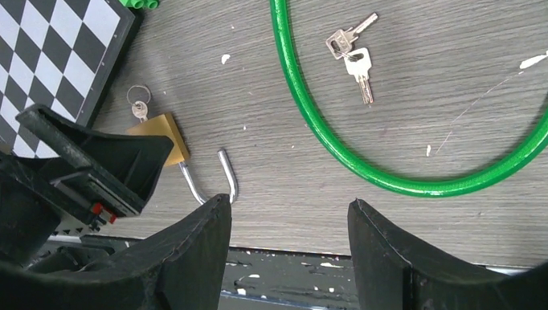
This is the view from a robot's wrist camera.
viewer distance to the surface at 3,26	40.4cm
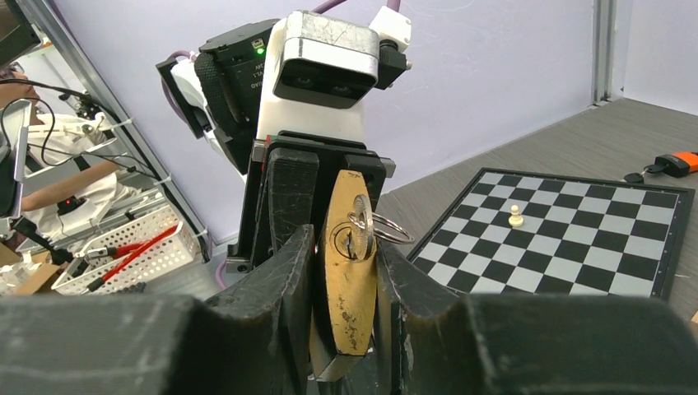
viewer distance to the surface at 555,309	3.5cm
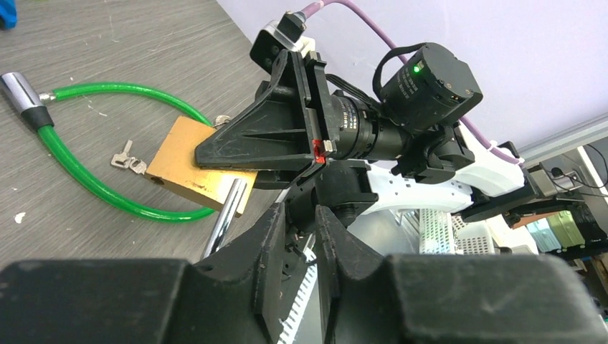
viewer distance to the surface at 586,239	394.2cm
